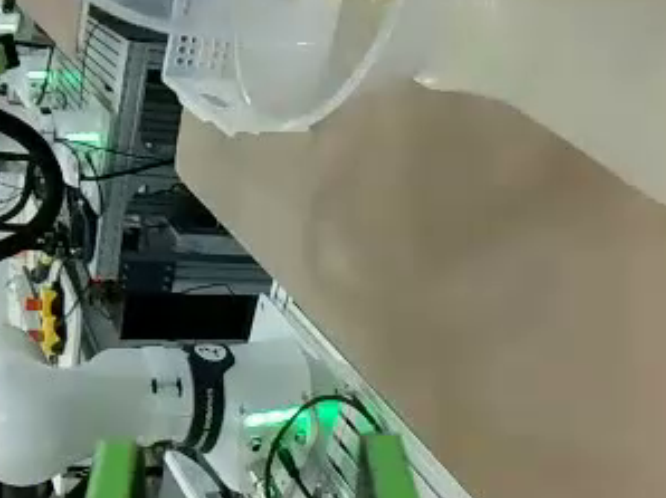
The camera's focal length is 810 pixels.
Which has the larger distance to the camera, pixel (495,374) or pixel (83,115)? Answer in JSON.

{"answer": "pixel (83,115)"}

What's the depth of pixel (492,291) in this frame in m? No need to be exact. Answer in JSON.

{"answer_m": 0.49}

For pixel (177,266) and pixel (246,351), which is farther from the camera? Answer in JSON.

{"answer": "pixel (177,266)"}

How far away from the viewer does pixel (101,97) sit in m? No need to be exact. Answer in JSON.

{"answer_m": 1.90}

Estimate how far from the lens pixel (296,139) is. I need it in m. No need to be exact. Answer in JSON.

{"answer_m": 0.71}

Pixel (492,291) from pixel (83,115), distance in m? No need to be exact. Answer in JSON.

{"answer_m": 1.70}

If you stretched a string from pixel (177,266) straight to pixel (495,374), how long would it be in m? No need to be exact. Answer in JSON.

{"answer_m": 1.67}

